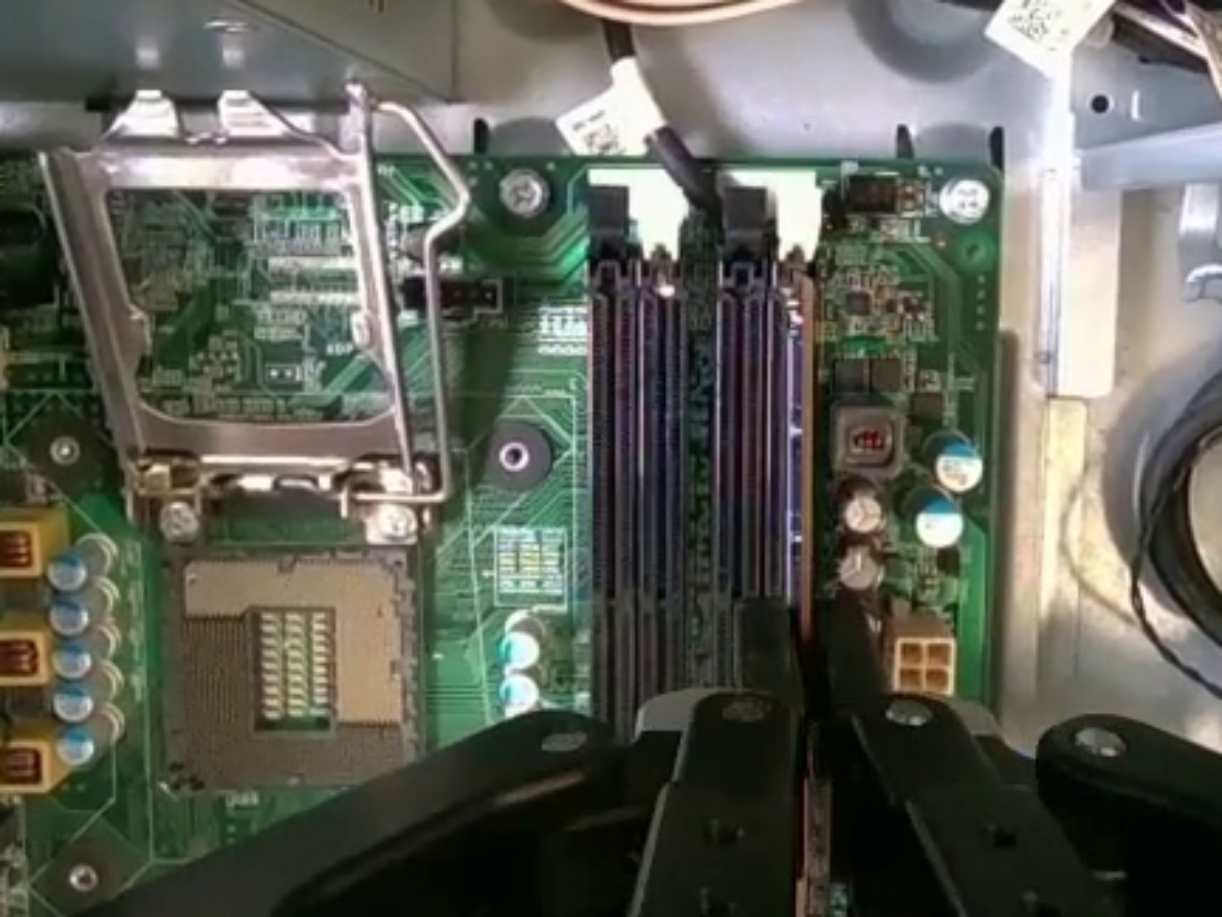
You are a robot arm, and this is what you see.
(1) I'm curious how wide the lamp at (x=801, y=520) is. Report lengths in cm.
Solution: I don't see the lamp anywhere in the frame.
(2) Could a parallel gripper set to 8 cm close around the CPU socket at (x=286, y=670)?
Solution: Yes
